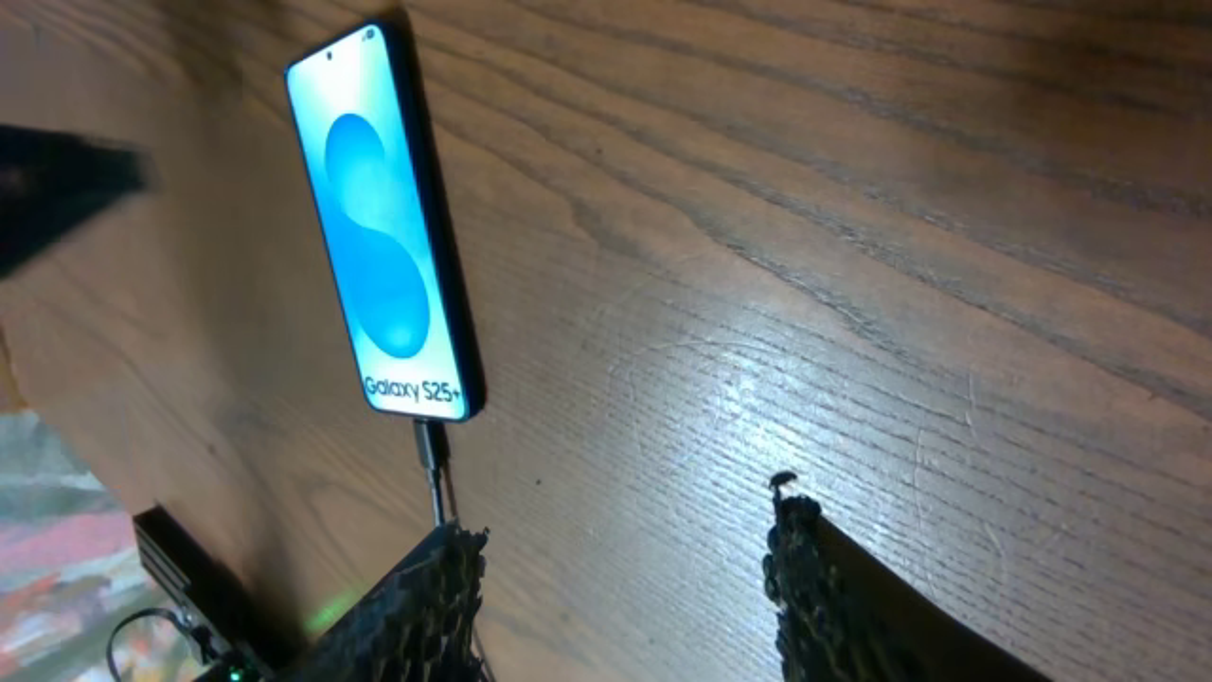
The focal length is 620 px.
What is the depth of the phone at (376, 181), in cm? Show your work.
Real span ≈ 15.3 cm
Endpoints: (343, 37), (431, 417)
Apparent span = √((431 − 343)² + (417 − 37)²) = 390 px
Depth = focal length × real span / apparent span = 620 × 15.3 / 390 = 24.3 cm
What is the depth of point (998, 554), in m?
0.159
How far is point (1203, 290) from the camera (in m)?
0.123
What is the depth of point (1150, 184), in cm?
12.3
